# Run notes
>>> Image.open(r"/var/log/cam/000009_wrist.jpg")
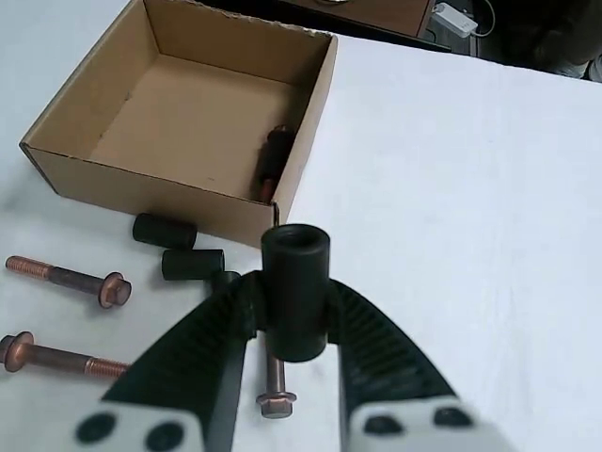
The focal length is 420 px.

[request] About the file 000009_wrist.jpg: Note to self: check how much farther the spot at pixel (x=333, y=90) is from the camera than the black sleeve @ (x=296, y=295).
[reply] 9.1 inches
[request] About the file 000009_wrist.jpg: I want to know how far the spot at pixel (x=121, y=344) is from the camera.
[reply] 9.2 inches
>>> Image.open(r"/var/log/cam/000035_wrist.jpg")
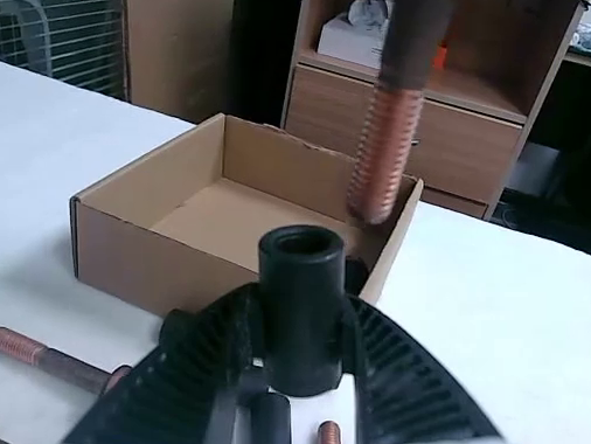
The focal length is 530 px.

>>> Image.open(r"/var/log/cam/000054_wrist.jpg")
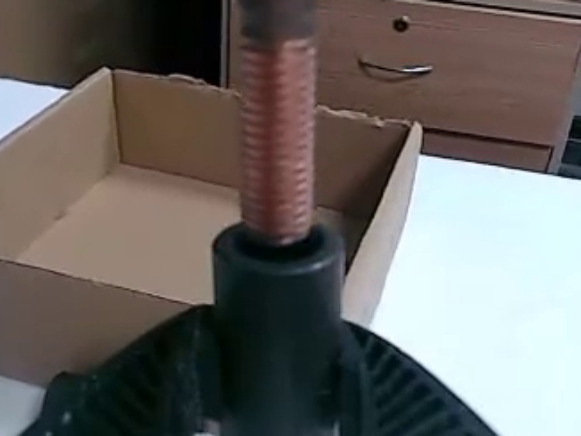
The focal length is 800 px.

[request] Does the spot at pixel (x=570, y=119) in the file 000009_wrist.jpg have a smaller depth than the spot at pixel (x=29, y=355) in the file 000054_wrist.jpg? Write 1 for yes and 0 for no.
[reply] 0
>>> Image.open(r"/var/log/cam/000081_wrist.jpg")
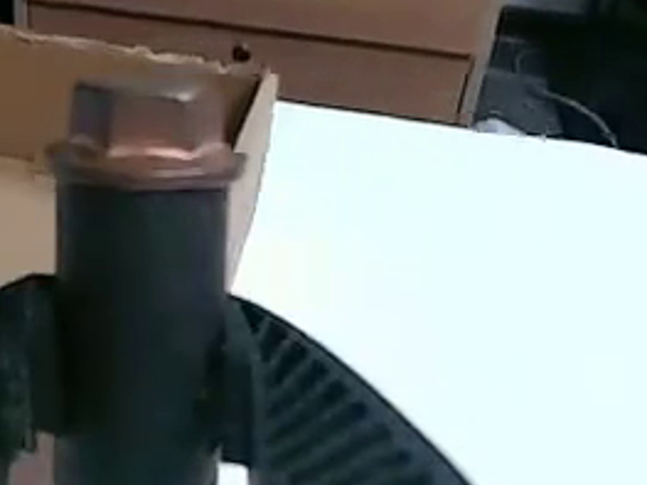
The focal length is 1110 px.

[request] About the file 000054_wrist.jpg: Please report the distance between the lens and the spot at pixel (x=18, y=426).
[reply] 10.2 inches
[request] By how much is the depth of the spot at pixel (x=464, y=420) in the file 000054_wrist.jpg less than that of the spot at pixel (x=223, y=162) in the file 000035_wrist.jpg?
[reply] 11.6 inches
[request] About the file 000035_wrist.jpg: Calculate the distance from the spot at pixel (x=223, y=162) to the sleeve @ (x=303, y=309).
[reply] 11.5 inches
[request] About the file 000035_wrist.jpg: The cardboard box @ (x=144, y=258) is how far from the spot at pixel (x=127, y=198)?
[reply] 2.2 inches
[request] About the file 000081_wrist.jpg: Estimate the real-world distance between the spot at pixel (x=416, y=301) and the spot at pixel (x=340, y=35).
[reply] 34.2 inches
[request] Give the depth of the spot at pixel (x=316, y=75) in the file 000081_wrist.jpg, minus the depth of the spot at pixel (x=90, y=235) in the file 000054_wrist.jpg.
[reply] 34.3 inches
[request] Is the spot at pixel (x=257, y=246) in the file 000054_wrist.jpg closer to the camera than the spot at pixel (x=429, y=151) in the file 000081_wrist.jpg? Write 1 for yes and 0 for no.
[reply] 1
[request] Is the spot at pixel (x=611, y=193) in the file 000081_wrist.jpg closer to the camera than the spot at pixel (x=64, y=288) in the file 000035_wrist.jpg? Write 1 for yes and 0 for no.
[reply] 0
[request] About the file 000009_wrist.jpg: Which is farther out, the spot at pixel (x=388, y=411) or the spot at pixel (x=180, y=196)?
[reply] the spot at pixel (x=180, y=196)
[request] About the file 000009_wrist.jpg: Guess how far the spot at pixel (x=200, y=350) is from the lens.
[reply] 3.8 inches
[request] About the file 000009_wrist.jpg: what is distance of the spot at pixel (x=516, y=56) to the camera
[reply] 59.0 inches
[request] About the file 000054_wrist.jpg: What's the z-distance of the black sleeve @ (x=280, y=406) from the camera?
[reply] 4.7 inches
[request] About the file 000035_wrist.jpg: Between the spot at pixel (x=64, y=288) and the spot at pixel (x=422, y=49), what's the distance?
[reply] 9.6 inches
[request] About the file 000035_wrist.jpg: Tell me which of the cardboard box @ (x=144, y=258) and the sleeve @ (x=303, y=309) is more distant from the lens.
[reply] the cardboard box
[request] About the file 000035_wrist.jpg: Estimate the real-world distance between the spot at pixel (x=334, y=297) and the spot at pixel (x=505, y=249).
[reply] 12.3 inches
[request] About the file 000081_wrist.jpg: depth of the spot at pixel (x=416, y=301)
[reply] 13.9 inches
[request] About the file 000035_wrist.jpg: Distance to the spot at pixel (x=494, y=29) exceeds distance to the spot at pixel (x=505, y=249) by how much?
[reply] 33.4 inches
